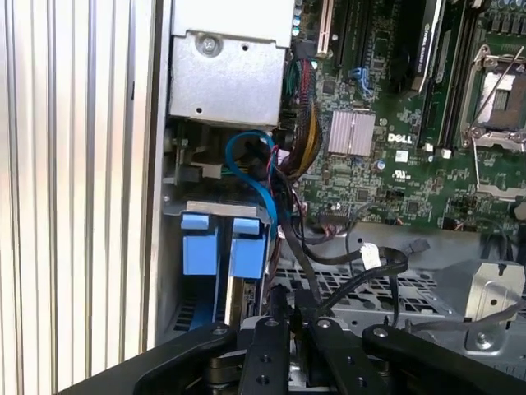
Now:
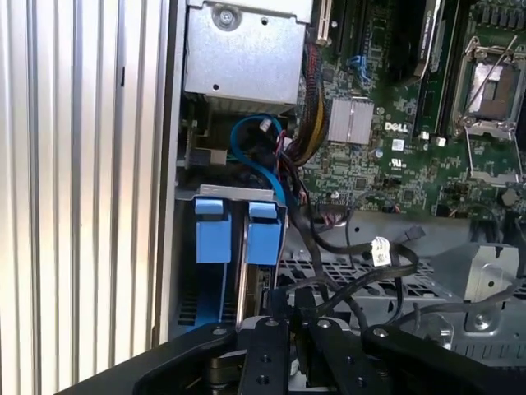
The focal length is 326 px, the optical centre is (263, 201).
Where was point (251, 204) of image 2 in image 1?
[236, 220]
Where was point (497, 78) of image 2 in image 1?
[509, 87]
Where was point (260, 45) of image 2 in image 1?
[241, 70]
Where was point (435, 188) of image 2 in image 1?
[441, 200]
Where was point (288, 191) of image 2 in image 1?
[282, 204]
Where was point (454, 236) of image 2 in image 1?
[463, 250]
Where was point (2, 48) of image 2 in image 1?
[25, 68]
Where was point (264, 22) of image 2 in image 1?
[244, 48]
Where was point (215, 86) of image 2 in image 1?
[198, 110]
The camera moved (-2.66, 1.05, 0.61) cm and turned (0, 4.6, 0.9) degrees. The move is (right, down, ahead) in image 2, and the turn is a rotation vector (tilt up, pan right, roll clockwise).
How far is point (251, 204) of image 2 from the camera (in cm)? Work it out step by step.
Same point in image 1: (236, 220)
Lens distortion: small
Corrected for the turn = (236, 220) rotated by (0, -4.6, -0.9) degrees = (210, 221)
Parallax in x = 210 - 251 = -41 px
Pixels from centre = 210 - 263 = -53 px
Depth = (focal length * move right - pixels from centre * move ahead) / parallax = (326 * (-2.66) - (-53) * 0.61) / (-41) = (-867.16 - (-32.33)) / (-41) = -834.83 / (-41) = 20.4 cm
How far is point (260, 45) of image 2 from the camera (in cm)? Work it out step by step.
Same point in image 1: (241, 70)
Lens distortion: small
Corrected for the turn = (241, 70) rotated by (0, -4.6, -0.9) degrees = (212, 69)
Parallax in x = 212 - 260 = -48 px
Pixels from centre = 212 - 263 = -51 px
Depth = (focal length * move right - pixels from centre * move ahead) / parallax = (326 * (-2.66) - (-51) * 0.61) / (-48) = (-867.16 - (-31.11)) / (-48) = -836.05 / (-48) = 17.4 cm
